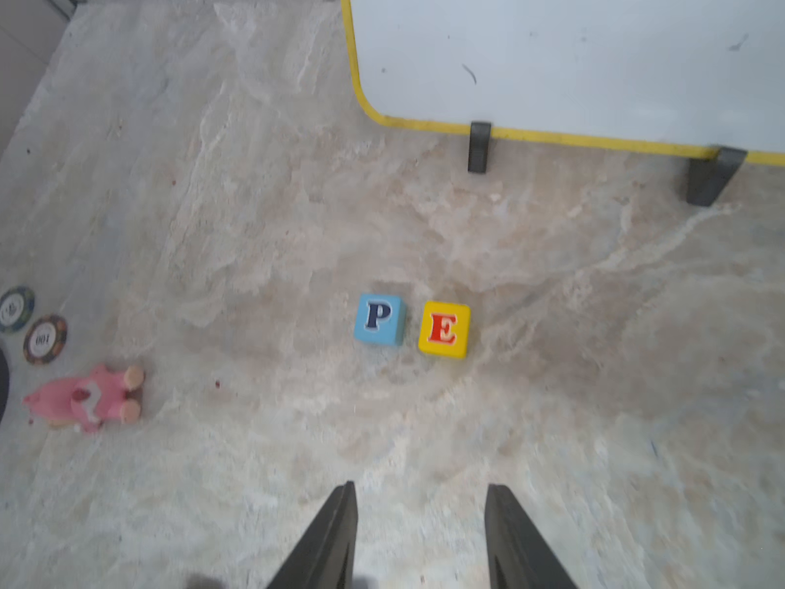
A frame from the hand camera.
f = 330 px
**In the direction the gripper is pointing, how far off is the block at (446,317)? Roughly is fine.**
12 cm

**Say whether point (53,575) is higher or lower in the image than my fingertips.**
lower

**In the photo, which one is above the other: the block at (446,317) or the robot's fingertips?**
the block at (446,317)

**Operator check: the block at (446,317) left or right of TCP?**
right

